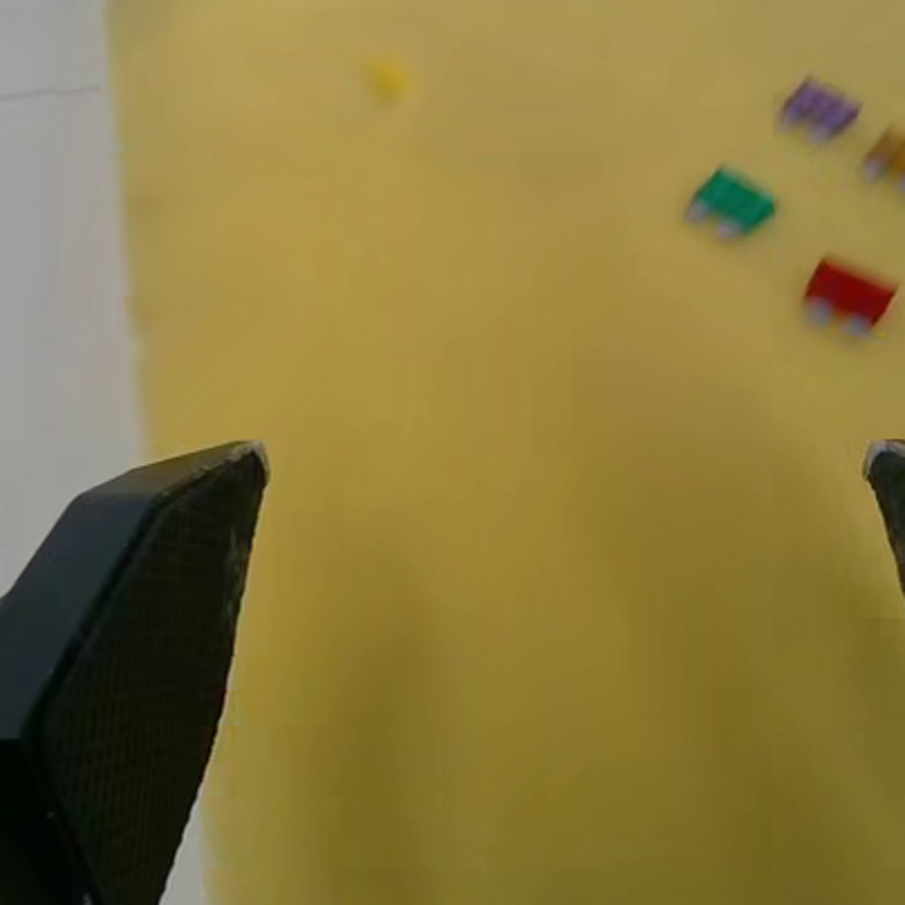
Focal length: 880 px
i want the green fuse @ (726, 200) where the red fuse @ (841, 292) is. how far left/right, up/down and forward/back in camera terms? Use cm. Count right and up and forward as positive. 2.1, -2.6, -2.1
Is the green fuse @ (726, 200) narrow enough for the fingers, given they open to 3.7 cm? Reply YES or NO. YES
